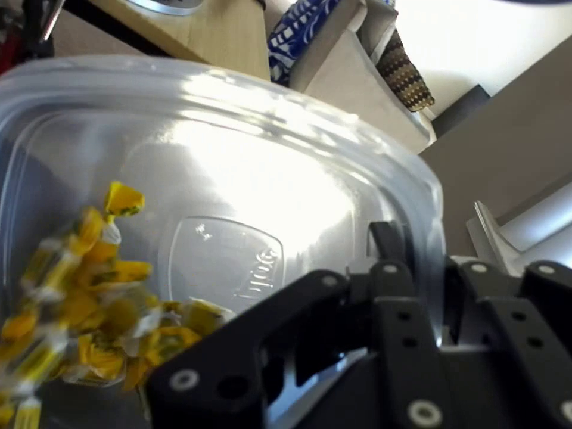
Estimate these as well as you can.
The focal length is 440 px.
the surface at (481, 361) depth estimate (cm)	8.9
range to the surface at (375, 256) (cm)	15.0
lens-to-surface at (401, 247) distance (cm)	14.5
